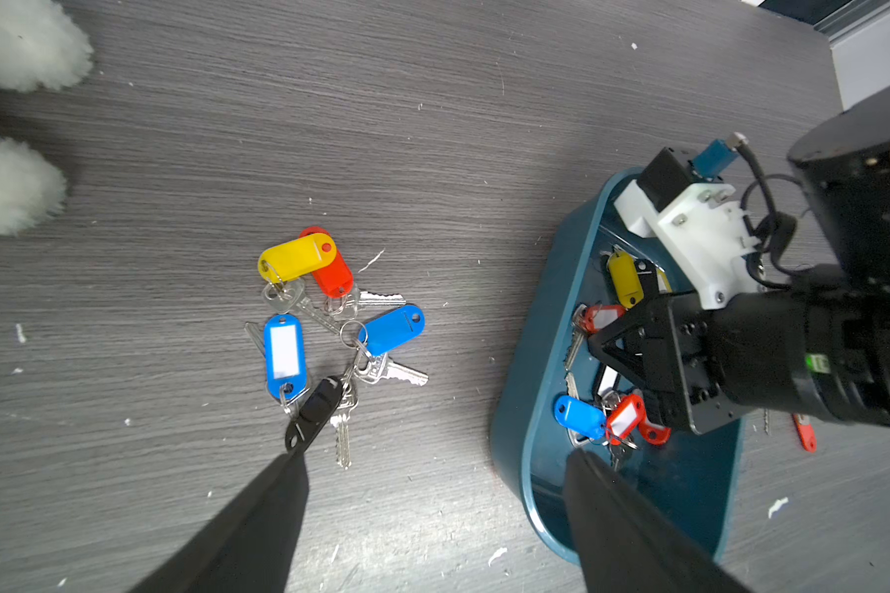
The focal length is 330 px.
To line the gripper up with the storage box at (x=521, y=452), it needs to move two inches to the right.
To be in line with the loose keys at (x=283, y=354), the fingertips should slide four inches to the left.
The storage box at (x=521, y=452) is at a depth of seven inches.
